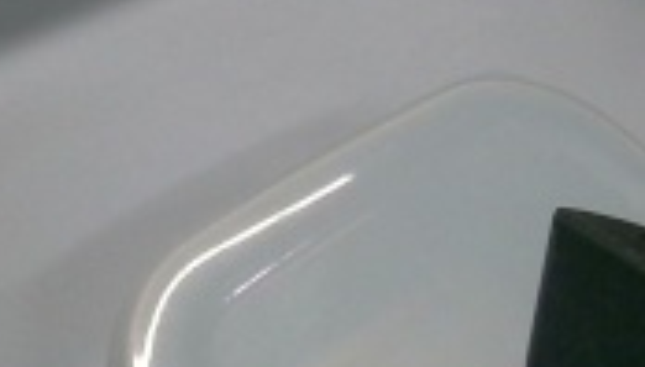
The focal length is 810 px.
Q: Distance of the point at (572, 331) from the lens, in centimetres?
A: 10.5 centimetres
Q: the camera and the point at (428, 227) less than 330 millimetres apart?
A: yep
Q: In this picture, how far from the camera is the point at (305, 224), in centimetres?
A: 22.5 centimetres
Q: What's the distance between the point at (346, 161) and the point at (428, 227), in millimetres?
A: 31 millimetres
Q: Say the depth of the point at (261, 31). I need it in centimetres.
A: 26.5 centimetres
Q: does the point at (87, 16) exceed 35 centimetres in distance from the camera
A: nope
